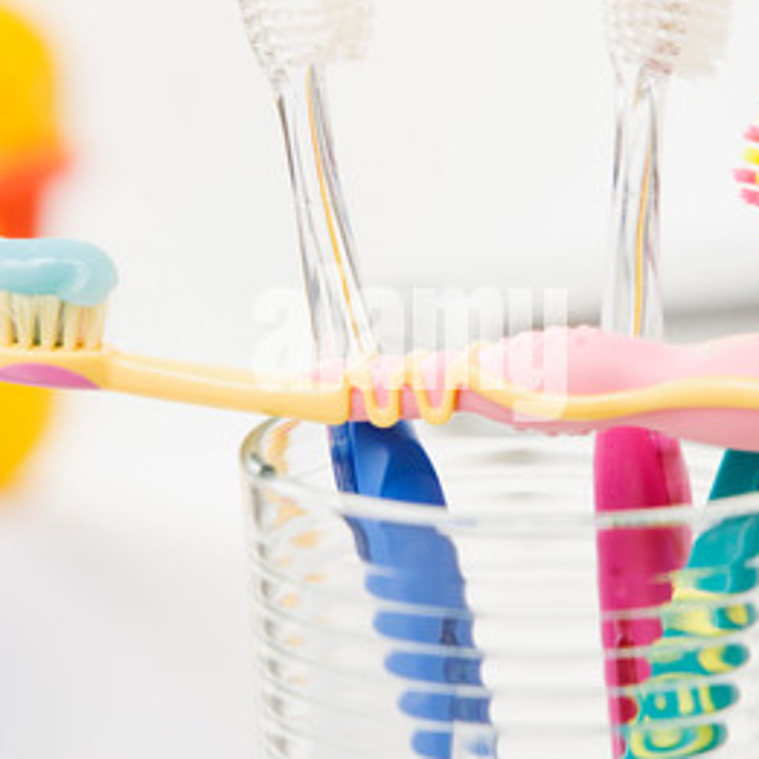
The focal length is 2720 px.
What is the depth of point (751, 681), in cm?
36.1
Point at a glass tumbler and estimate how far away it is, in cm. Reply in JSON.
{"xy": [533, 623], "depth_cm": 35.1}
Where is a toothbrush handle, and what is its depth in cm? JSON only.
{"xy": [725, 562], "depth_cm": 35.2}
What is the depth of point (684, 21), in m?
0.372
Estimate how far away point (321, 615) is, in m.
0.365
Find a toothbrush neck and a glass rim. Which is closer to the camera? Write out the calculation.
Toothbrush neck: at (324, 222), depth: about 38.6 cm
Glass rim: at (507, 519), depth: about 34.0 cm
Compare the depths: 34.0 < 38.6
Closer: glass rim
